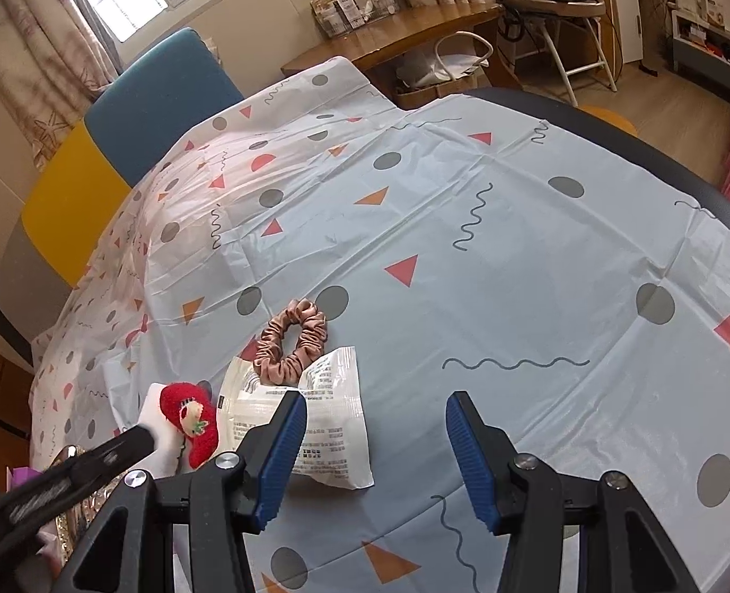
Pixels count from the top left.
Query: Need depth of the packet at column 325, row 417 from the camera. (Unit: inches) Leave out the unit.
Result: 7
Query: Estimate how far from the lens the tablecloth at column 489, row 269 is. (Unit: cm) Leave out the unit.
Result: 21
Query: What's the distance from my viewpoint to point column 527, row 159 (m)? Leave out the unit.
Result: 0.25
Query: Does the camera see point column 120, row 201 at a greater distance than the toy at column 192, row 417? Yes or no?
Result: yes
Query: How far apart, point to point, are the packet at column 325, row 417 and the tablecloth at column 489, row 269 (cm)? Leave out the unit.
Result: 14
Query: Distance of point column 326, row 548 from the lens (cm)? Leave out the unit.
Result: 15
